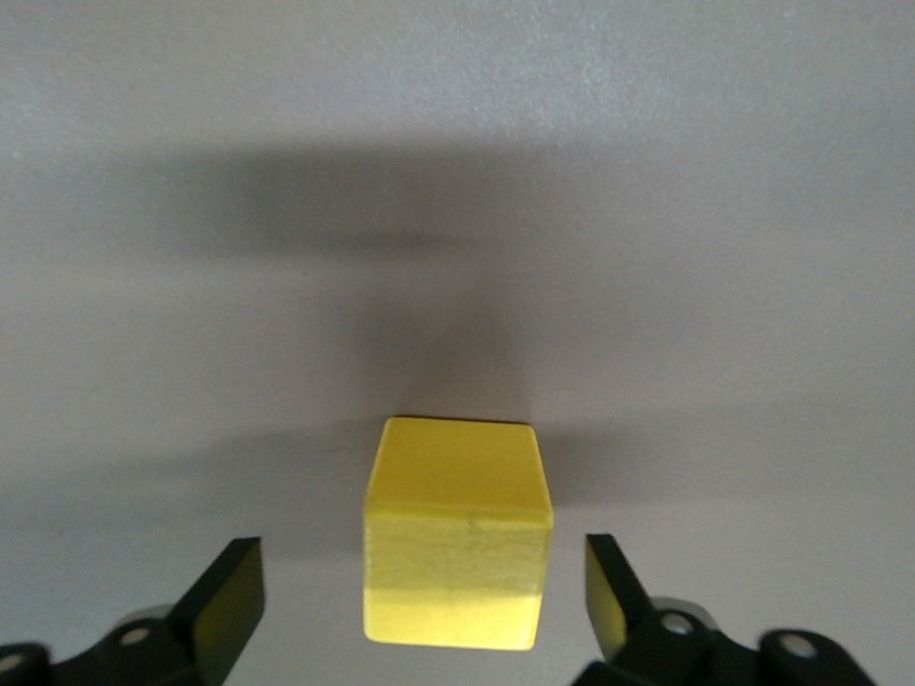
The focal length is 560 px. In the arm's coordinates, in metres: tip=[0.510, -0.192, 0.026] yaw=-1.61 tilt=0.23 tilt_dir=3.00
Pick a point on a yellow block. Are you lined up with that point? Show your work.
Yellow block: pixel (455, 536)
Spot straight below the gripper: (424, 546)
Gap right in the picture ≈ 0.009 m
Gap up in the picture ≈ 0.019 m
Picture right, in the arm's axes = (cos(yaw), sin(yaw)) = (cos(-1.61), sin(-1.61)) = (-0.039, -0.999)
Picture up, in the arm's axes = (-sin(yaw), cos(yaw)) = (0.999, -0.039)
Move = gap right · picture right + gap up · picture up = 0.009 · (-0.039, -0.999) + 0.019 · (0.999, -0.039) = (0.019, -0.010) m
Target = tip + move = (0.510, -0.192) + (0.019, -0.010) = (0.529, -0.202) m
Length of the move = √(0.019² + (-0.010)²) = 0.021 m
Lined up (within 0.02 m)? 0.021 ≥ 0.02, so no
